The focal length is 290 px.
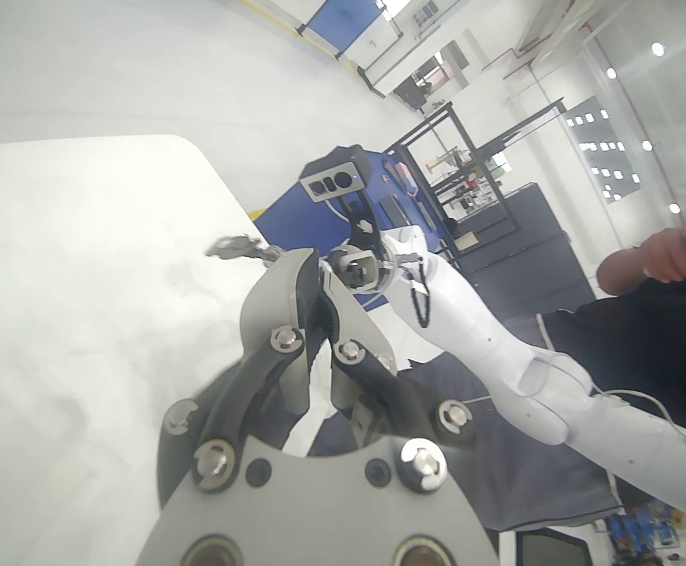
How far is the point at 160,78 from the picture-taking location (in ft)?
4.881

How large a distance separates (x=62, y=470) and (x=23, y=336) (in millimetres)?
140

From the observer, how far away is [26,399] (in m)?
0.236

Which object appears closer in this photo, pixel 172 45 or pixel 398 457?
pixel 398 457

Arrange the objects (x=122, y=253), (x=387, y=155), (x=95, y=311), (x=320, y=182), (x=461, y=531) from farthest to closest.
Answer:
1. (x=387, y=155)
2. (x=122, y=253)
3. (x=95, y=311)
4. (x=320, y=182)
5. (x=461, y=531)

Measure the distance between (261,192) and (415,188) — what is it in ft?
3.418

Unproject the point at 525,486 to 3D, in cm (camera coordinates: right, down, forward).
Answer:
(36.4, 40.8, 56.8)

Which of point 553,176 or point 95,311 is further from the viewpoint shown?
point 553,176

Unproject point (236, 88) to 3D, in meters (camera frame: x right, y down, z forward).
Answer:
(-0.820, -1.514, 2.069)

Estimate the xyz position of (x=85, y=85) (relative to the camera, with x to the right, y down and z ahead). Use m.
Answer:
(-1.166, -0.900, 1.105)

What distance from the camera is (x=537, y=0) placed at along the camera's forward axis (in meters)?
4.985

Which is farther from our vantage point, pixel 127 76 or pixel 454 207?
pixel 454 207

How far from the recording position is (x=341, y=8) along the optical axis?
3807 millimetres

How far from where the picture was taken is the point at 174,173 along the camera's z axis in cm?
48.5

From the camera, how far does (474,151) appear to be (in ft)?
5.504

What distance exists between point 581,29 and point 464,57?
2.210 m

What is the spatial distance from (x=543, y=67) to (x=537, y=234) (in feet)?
13.315

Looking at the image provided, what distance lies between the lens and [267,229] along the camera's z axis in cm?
82.8

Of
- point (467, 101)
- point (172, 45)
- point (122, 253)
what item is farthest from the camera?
point (467, 101)

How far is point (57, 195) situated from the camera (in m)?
0.323

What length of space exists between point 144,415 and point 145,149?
43.0 centimetres

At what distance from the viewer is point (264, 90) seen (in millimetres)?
2385

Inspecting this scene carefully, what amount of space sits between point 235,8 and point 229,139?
220.9cm
